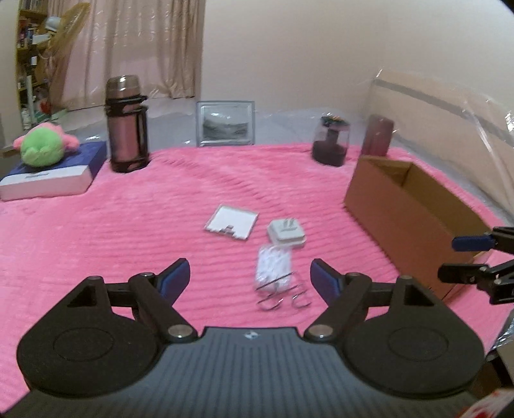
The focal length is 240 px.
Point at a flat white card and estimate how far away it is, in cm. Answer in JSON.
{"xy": [231, 221], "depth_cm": 49.3}
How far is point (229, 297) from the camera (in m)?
0.342
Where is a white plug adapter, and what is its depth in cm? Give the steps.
Position in the image: (286, 231)
Endpoints: (267, 235), (304, 230)
Apparent size = √((304 - 267)² + (235 - 230)²) = 37 px
True size ≈ 6.9 cm
Depth = focal length × true size / apparent size = 240 × 6.9 / 37 = 44.8 cm
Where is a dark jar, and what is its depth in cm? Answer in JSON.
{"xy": [331, 141], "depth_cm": 75.1}
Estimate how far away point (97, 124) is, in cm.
113.5
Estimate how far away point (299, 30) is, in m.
1.184
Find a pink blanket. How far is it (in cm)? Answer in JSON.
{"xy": [128, 225], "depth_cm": 45.5}
